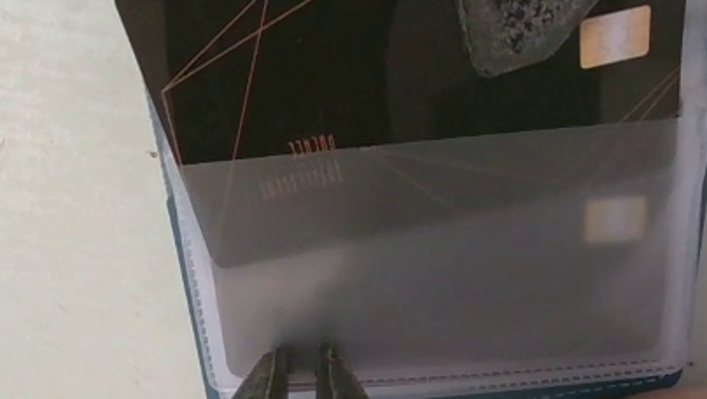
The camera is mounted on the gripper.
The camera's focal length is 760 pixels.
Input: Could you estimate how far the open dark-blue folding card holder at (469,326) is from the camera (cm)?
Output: 14.8 cm or so.
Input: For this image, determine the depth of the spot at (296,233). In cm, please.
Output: 14.0 cm from the camera.
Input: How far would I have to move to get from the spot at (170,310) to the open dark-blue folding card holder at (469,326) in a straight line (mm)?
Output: It's about 61 mm.
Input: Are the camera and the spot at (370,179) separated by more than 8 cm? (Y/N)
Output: Y
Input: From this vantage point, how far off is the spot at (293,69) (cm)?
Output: Close to 13.0 cm.
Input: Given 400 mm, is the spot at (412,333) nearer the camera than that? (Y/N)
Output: Y
